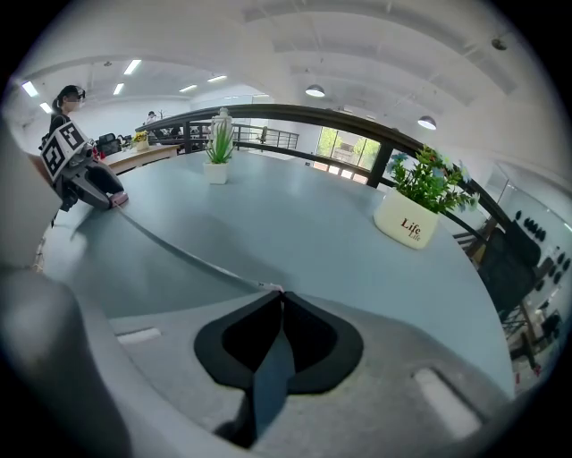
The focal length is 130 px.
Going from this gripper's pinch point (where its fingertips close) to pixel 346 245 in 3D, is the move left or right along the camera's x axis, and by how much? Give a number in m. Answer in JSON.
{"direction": "right", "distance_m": 0.096}

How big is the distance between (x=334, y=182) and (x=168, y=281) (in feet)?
1.54

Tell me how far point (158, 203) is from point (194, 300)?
20.2cm

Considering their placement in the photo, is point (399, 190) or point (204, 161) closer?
point (399, 190)

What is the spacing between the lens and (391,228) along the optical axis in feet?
0.69

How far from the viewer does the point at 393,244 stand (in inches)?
7.80

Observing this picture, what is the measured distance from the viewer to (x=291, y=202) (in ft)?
0.84

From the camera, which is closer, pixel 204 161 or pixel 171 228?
pixel 171 228

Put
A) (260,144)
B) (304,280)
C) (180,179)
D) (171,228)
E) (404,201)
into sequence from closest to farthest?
(304,280) < (171,228) < (404,201) < (180,179) < (260,144)

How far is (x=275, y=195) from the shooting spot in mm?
268

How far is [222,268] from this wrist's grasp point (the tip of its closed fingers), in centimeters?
5.5

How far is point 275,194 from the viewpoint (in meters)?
0.27

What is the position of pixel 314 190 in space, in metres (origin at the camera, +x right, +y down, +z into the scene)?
(0.079, -0.088, 0.324)

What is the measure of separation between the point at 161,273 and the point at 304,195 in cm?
27.7

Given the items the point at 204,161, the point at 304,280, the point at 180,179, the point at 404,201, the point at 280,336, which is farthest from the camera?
the point at 204,161

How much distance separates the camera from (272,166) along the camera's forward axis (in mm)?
454

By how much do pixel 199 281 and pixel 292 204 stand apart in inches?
7.58

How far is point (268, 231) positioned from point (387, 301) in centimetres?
16.4

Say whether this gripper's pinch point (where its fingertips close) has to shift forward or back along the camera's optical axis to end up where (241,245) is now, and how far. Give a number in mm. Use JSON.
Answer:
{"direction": "forward", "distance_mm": 44}

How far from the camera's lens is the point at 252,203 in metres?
0.23

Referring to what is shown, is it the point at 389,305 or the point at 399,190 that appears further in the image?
the point at 399,190

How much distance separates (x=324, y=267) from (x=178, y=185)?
32.7 centimetres

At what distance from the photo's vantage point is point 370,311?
107 millimetres

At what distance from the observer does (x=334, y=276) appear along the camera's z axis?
0.441 ft

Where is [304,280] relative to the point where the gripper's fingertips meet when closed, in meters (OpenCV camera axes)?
(0.028, 0.000, 0.020)

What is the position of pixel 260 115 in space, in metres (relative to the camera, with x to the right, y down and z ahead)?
(-0.118, -0.601, 0.612)

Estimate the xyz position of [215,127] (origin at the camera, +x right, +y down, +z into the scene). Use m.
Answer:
(-0.254, -0.379, 0.419)
